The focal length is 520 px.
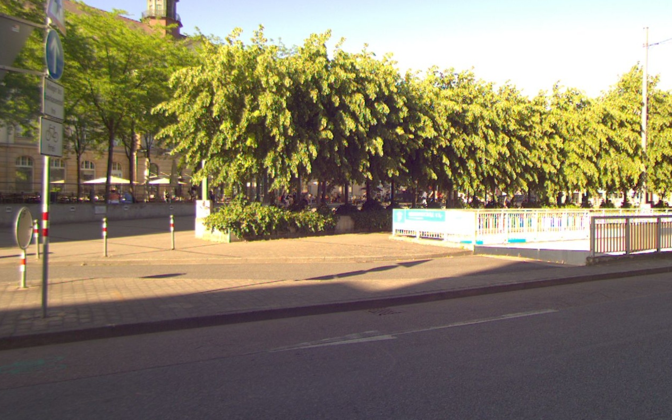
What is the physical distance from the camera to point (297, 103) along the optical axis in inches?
736

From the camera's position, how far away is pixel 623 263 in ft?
37.1

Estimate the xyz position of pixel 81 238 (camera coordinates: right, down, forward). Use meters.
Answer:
(-8.19, 0.88, 17.31)

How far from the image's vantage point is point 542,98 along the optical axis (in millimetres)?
27653

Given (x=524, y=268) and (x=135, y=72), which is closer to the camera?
(x=524, y=268)

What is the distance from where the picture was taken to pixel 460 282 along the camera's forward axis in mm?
9021

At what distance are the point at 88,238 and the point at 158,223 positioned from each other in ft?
20.8

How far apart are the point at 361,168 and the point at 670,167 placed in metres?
19.2

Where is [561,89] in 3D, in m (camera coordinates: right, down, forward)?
(12.55, -6.43, 28.32)

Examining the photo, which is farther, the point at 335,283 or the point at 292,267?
the point at 292,267

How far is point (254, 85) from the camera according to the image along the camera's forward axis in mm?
17687

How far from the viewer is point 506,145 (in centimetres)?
2597

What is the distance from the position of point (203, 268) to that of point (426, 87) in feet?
52.6

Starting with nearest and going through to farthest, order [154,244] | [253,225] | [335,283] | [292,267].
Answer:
1. [335,283]
2. [292,267]
3. [154,244]
4. [253,225]

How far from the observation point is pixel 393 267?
36.9 ft

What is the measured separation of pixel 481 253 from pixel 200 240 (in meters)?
8.72

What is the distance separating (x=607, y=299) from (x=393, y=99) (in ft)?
50.4

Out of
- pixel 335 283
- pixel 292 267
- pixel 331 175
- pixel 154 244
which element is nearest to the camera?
pixel 335 283

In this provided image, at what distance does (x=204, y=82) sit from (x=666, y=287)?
1402cm

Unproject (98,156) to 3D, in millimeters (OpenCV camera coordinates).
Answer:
(-30316, -6621, 68381)

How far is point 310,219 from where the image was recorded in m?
19.7

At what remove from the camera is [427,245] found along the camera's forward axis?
587 inches

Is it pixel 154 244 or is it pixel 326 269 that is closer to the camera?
pixel 326 269
